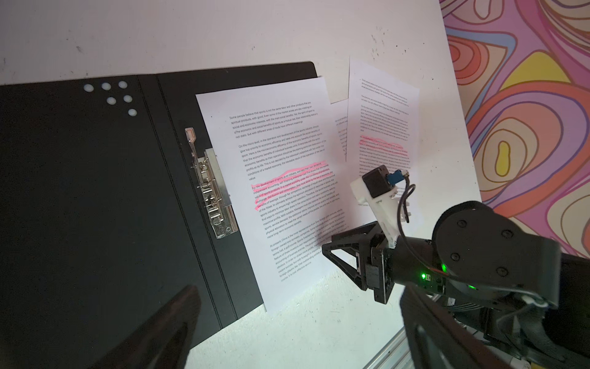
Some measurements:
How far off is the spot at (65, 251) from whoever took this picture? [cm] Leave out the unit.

20.5

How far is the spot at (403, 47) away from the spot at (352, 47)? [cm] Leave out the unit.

16.7

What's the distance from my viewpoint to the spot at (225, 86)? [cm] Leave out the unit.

28.7

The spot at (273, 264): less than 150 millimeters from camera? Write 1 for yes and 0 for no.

0

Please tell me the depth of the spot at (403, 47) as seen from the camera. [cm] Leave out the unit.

47.8

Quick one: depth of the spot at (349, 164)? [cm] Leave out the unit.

38.0

